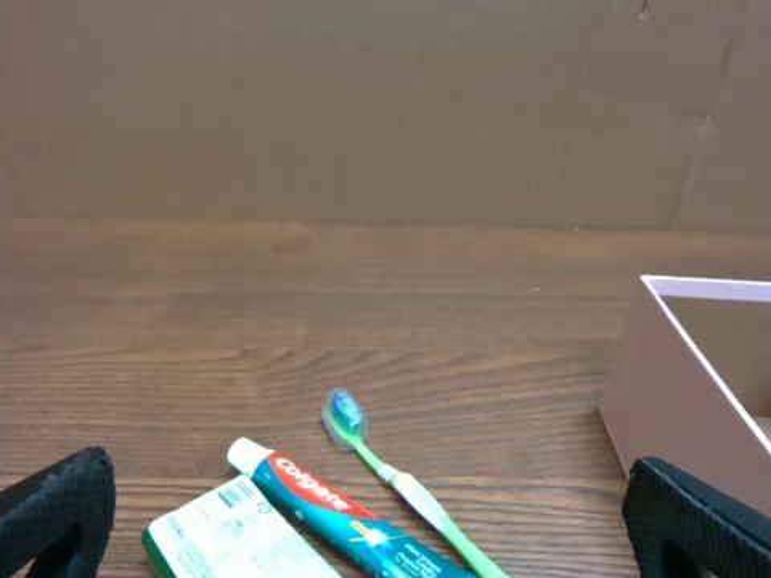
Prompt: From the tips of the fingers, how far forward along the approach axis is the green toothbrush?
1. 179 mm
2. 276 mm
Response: 1. 179 mm

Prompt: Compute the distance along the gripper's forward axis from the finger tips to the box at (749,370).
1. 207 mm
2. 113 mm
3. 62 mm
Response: 1. 207 mm

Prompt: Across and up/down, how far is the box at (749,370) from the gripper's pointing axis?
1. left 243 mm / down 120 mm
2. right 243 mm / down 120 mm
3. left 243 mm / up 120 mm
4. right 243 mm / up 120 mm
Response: 2. right 243 mm / down 120 mm

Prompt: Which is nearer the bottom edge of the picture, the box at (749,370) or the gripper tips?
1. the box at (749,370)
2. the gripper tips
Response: 2. the gripper tips

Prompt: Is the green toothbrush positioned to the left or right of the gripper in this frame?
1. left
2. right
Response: 1. left

